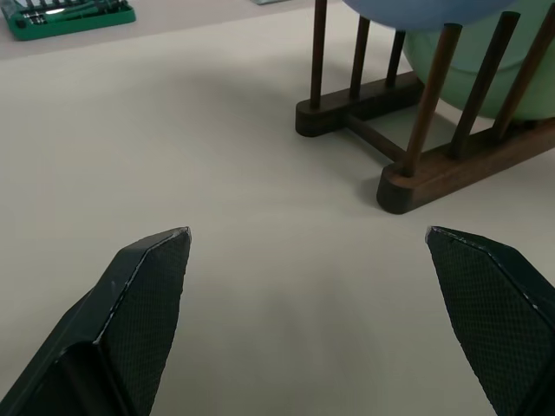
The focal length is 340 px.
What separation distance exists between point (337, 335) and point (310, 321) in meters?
0.01

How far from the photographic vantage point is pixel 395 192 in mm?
185

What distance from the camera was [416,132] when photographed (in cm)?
16.7

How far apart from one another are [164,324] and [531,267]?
3.16 inches

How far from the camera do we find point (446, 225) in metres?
0.18

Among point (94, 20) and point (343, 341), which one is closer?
point (343, 341)

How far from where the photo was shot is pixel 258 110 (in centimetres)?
27.3

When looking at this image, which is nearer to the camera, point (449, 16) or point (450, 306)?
point (450, 306)

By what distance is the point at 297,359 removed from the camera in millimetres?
124

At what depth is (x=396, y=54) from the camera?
0.26 m

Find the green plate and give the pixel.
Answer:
(466,73)

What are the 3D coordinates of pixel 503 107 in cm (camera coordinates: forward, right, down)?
(20.1, 13.4, -6.1)

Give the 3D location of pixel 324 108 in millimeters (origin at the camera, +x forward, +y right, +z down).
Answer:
(246, 33, -73)

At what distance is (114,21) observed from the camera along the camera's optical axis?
469mm

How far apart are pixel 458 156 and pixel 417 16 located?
0.09 meters

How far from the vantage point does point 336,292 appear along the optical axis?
0.15 meters

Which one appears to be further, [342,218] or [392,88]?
[392,88]

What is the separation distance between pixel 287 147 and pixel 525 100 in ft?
0.48
